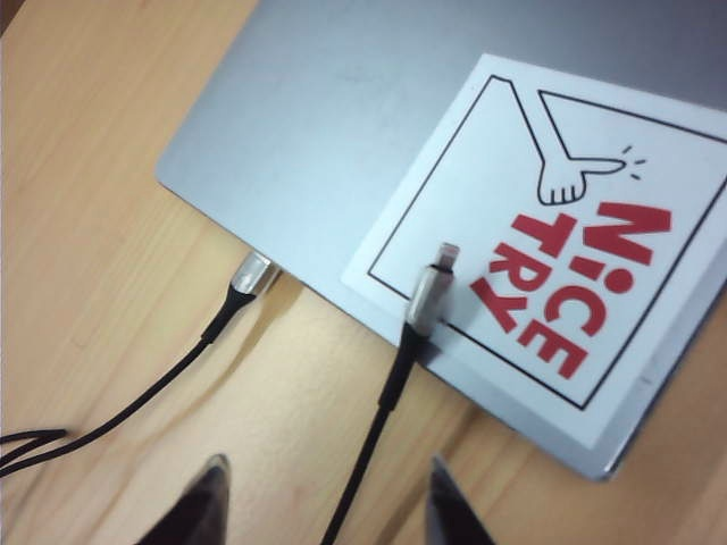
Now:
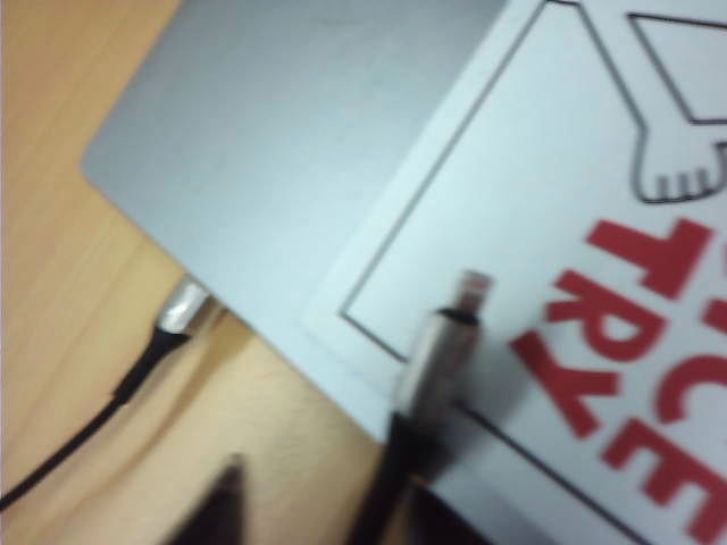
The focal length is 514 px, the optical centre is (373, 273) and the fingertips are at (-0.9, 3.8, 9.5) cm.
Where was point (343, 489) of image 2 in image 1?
[369, 387]
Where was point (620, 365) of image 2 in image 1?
[528, 293]
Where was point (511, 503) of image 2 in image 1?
[472, 369]
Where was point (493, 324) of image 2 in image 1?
[460, 274]
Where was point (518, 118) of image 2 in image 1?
[474, 152]
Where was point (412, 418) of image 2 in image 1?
[416, 325]
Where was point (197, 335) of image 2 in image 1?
[258, 295]
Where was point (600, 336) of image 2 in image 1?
[518, 278]
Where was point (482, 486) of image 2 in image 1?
[456, 362]
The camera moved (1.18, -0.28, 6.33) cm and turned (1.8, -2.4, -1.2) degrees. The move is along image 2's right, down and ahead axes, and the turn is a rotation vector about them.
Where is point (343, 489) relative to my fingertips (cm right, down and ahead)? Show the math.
In image 1: (369, 387)
Lens distortion: small
Corrected for the turn = (369, 387) rotated by (-1.8, 2.4, 1.2) degrees = (388, 404)
Parallax in y = 404 - 489 = -85 px
Pixels from centre = 404 - 273 = 131 px
Depth = (focal length * move down - pixels from centre * move ahead) / parallax = (514 * (-0.28) - 131 * 6.33) / (-85) = (-143.92 - 829.23) / (-85) = -973.15 / (-85) = 11.4 cm
Right of the camera = (x - centre x) * depth / focal length = (343 - 373) * 11.4 / 514 = -0.7 cm
Down from the camera = (y - centre y) * depth / focal length = (489 - 273) * 11.4 / 514 = 4.8 cm
From the fingertips = (right, down, depth) - fingertips = (-0.7, 4.8, 11.4) - (-0.9, 3.8, 9.5) = (0.2, 1.0, 1.9) cm
Between the fingers? maybe
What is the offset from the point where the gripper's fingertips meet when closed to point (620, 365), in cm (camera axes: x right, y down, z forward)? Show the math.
In image 1: (528, 293)
Lens distortion: small
Corrected for the turn = (528, 293) rotated by (-1.8, 2.4, 1.2) degrees = (551, 313)
Parallax in x = 551 - 620 = -69 px
Pixels from centre = 551 - 373 = 178 px
Depth = (focal length * move right - pixels from centre * move ahead) / parallax = (514 * 1.18 - 178 * 6.33) / (-69) = (606.52 - 1126.74) / (-69) = -520.22 / (-69) = 7.5 cm
Right of the camera = (x - centre x) * depth / focal length = (620 - 373) * 7.5 / 514 = 3.6 cm
Down from the camera = (y - centre y) * depth / focal length = (365 - 273) * 7.5 / 514 = 1.3 cm
From the fingertips = (right, down, depth) - fingertips = (3.6, 1.3, 7.5) - (-0.9, 3.8, 9.5) = (4.5, -2.5, -2.0) cm
Between the fingers? no
